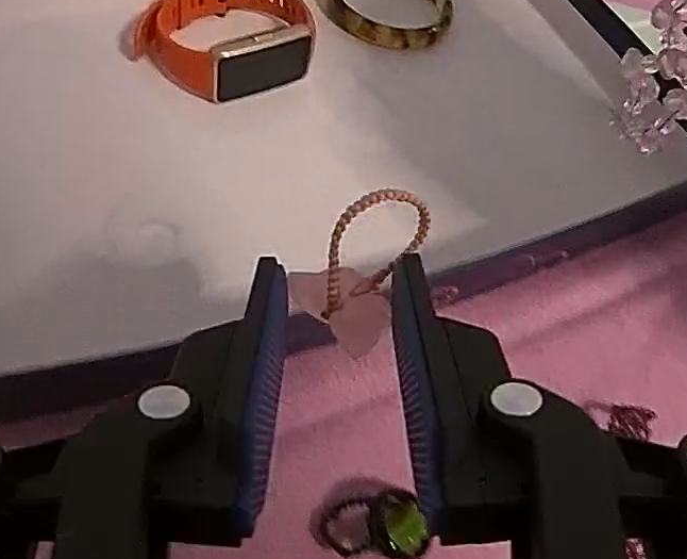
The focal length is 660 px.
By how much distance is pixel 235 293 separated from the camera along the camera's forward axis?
7.90 inches

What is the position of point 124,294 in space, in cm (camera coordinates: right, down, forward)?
(-6.6, 0.7, 19.2)

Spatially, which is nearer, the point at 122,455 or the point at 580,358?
the point at 122,455

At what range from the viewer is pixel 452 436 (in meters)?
0.082

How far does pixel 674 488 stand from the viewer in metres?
0.073

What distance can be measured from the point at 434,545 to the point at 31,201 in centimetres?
16.3

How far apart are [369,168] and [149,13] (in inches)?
4.18

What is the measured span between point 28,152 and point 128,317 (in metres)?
0.074

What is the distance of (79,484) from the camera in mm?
70

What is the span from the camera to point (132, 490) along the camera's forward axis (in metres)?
0.070

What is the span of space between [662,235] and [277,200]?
155mm

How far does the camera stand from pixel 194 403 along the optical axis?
8.4 cm

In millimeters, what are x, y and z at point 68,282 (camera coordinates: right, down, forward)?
(-83, 4, 189)

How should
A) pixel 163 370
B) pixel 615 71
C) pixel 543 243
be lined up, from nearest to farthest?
pixel 163 370
pixel 543 243
pixel 615 71

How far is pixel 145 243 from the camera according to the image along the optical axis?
0.202 metres

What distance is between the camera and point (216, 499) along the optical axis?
7.5 cm

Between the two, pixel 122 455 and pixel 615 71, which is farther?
pixel 615 71

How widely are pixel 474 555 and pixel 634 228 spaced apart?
0.448 ft

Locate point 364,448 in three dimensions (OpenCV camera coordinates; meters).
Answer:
(0.006, 0.049, 0.184)

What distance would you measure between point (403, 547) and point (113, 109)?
178 millimetres

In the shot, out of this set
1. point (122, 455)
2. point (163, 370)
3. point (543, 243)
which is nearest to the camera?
point (122, 455)

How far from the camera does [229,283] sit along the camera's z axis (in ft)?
0.663
